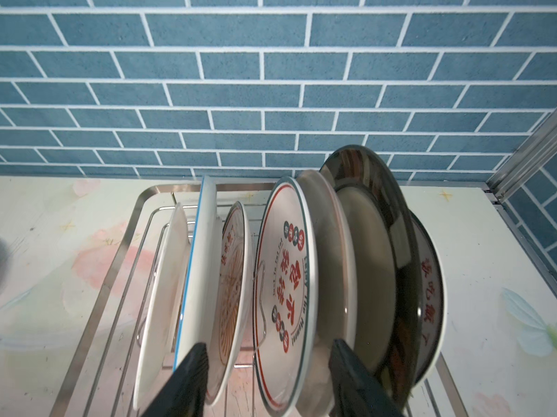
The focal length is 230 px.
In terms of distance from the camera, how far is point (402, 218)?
0.138m

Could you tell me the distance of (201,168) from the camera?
0.501m

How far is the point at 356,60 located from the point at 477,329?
38.7cm

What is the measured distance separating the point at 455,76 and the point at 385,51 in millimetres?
120

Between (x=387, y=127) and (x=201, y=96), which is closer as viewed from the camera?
(x=201, y=96)

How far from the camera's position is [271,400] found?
7.88 inches

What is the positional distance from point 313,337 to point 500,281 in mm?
394

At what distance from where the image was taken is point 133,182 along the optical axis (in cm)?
47.2

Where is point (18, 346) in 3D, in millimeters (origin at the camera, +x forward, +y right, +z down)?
(284, -344, 171)

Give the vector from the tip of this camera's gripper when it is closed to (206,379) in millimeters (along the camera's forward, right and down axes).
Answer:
(-4, -22, 9)

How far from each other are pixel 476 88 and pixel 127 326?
2.010 ft

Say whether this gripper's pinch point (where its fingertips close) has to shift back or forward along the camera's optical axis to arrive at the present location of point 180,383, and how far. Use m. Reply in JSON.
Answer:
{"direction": "back", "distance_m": 0.025}

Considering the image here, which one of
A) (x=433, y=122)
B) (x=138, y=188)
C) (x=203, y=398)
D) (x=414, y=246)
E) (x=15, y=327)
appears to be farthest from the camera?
(x=138, y=188)

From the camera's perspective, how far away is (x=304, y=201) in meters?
0.175

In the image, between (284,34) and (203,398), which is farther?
(284,34)

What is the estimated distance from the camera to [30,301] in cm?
31.9

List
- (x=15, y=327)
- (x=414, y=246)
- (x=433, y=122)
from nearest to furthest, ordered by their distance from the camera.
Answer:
1. (x=414, y=246)
2. (x=15, y=327)
3. (x=433, y=122)

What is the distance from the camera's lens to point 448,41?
1.121ft

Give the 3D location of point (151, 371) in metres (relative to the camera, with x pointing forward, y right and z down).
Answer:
(0.163, -0.094, 0.113)

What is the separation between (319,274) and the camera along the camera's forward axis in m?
0.162

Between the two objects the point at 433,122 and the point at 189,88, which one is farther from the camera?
the point at 433,122

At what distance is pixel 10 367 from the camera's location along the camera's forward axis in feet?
0.883

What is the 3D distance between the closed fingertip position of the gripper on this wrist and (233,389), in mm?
235

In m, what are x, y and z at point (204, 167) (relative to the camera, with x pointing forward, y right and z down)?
(0.499, -0.160, -0.081)

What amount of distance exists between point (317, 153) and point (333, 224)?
0.337m

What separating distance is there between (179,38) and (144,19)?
4.6cm

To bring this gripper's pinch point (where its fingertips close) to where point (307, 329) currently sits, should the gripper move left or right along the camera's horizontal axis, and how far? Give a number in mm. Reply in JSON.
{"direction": "right", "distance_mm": 23}
